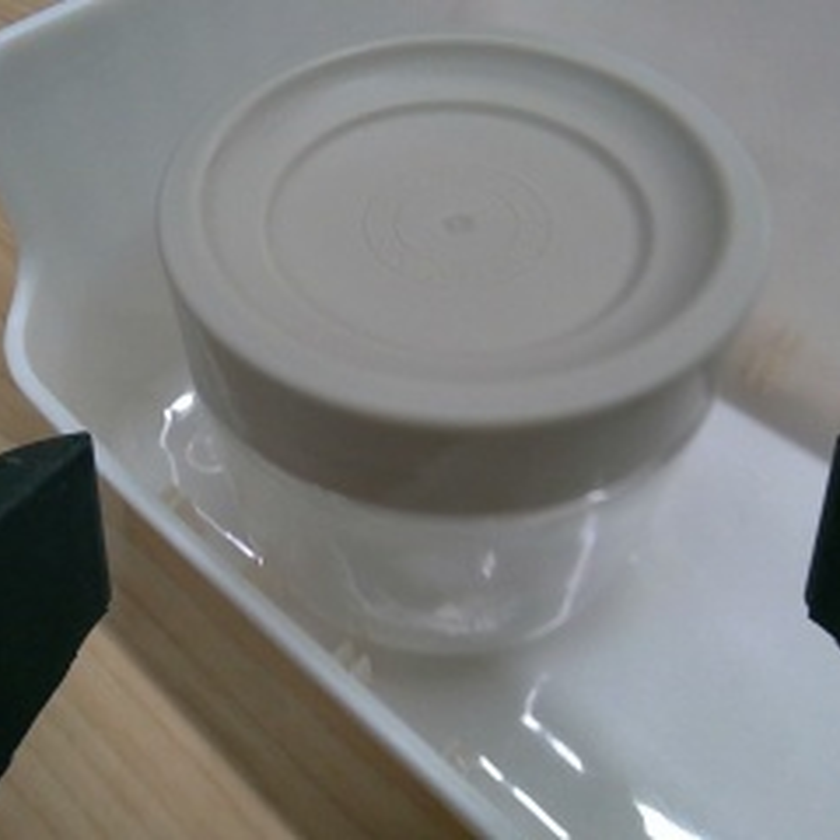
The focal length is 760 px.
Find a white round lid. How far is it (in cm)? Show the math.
Location: (463, 218)
Edge pixels: (162, 234), (764, 234)
Size in pixels = 764 - 162 = 602 px
Physical size ≈ 7.4 cm
Depth = focal length × physical size / size in pixels = 760 × 7.4 / 602 = 9.3 cm
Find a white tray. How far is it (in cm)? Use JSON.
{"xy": [684, 722], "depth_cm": 14.4}
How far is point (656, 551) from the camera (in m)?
0.16
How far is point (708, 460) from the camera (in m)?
0.18
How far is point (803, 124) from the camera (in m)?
0.15
